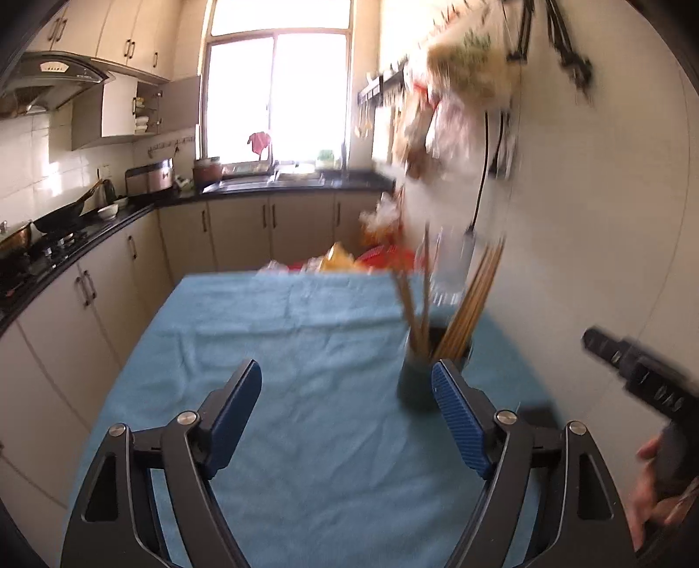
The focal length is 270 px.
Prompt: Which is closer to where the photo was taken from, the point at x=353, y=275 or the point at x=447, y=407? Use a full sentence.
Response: Of the point at x=353, y=275 and the point at x=447, y=407, nearest the camera position is the point at x=447, y=407.

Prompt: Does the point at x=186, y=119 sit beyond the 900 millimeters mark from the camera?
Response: Yes

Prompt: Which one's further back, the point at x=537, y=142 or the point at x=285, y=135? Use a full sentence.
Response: As for the point at x=537, y=142 and the point at x=285, y=135, the farther away is the point at x=285, y=135.

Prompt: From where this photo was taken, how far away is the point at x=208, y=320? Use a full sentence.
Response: The point at x=208, y=320 has a depth from the camera of 457 millimeters.

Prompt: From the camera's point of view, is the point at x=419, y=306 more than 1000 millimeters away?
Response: No

